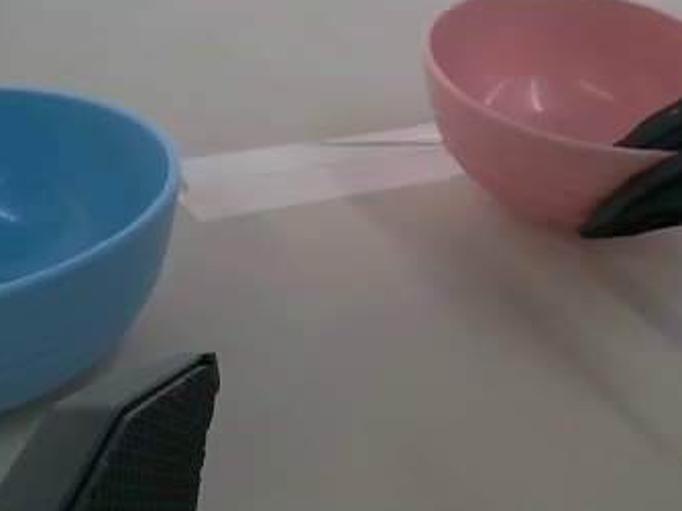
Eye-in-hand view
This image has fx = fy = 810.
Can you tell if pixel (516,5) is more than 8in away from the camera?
yep
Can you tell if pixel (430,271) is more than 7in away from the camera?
yep
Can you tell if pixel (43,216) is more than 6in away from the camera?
yep
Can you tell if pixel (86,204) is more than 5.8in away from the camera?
yep
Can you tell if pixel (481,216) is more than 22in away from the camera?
nope
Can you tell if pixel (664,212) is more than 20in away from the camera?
nope
